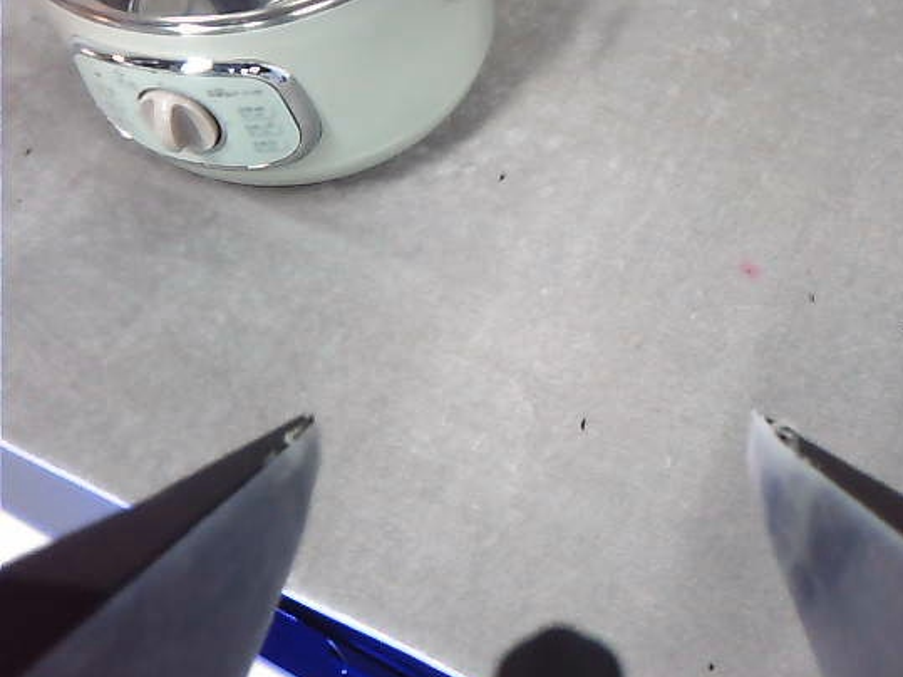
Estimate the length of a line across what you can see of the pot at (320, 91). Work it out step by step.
Physical span: about 21.8 cm
Edges: (64, 38), (491, 38)
Apparent span = 491 - 64 = 427 px
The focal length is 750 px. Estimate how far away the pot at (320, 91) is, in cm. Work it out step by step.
Distance = focal length * physical span / apparent span = 750 * 21.8 / 427 = 38.3 cm
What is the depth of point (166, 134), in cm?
36.7
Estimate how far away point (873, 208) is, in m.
0.445
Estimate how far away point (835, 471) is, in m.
0.110
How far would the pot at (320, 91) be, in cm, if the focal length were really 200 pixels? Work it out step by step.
Distance = focal length * physical span / apparent span = 200 * 21.8 / 427 = 10.2 cm
